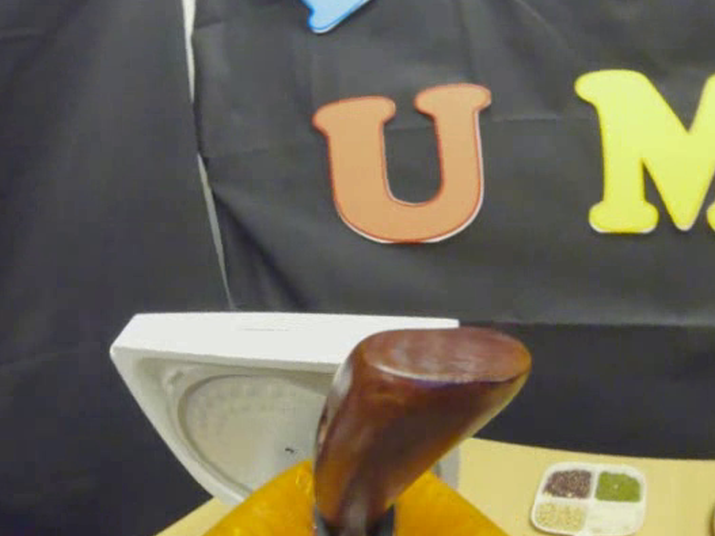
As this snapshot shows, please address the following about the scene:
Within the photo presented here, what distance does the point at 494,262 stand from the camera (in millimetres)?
697

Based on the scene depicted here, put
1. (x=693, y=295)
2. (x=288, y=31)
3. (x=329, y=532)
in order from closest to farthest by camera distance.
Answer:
(x=329, y=532) < (x=693, y=295) < (x=288, y=31)

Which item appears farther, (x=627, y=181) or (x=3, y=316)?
(x=3, y=316)

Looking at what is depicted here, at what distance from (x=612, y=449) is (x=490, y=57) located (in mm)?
806

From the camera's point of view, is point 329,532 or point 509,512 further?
point 509,512

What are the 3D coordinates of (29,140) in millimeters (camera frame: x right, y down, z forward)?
(-745, -343, 748)

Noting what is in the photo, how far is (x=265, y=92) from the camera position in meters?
0.74

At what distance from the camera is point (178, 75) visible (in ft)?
2.42

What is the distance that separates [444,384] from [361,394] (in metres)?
0.01

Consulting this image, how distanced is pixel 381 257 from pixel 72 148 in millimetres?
756

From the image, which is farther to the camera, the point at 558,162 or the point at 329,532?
the point at 558,162

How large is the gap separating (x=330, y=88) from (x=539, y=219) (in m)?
0.43

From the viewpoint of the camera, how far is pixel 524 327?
688mm

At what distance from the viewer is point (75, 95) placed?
771 mm

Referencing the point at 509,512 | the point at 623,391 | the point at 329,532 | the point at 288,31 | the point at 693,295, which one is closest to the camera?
the point at 329,532

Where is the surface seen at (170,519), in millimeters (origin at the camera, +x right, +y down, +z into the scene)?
(-536, 818, 977)

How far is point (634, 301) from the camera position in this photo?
59.8 centimetres

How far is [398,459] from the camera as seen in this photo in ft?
0.25

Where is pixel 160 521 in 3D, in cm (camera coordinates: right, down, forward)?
(-55.6, 81.6, 95.0)

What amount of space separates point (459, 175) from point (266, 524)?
2.216 ft

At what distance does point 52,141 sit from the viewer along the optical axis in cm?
78.9

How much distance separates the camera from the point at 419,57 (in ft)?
2.17

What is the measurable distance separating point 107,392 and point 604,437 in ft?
3.69
